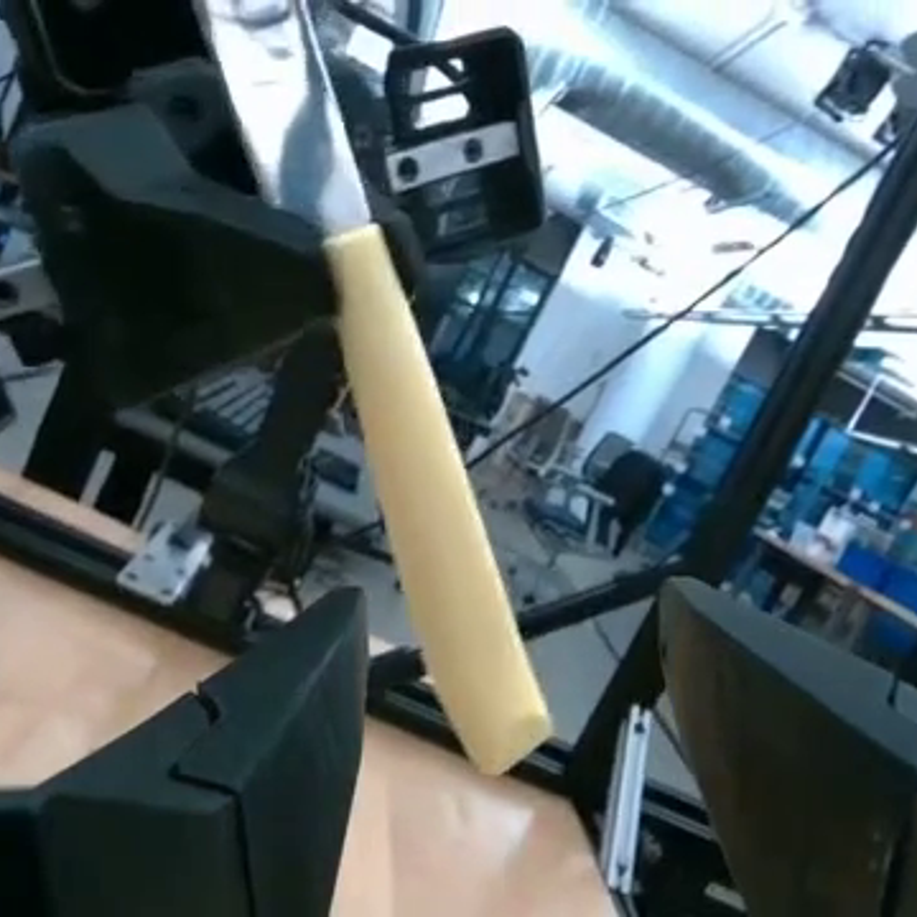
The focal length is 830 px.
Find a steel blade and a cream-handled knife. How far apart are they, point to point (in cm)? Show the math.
Steel blade: pixel (286, 103), depth ~ 13.8 cm
Cream-handled knife: pixel (263, 42), depth ~ 13.6 cm
Gap across the image ~ 1.0 cm
Depth gap = 13.8 - 13.6 = 0.2 cm
Total distance = sqrt(gap across the image**2 + depth gap**2) = sqrt(1.0**2 + 0.2**2) = 1.0 cm
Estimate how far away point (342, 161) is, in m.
0.141
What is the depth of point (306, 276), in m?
0.135
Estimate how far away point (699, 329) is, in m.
4.957
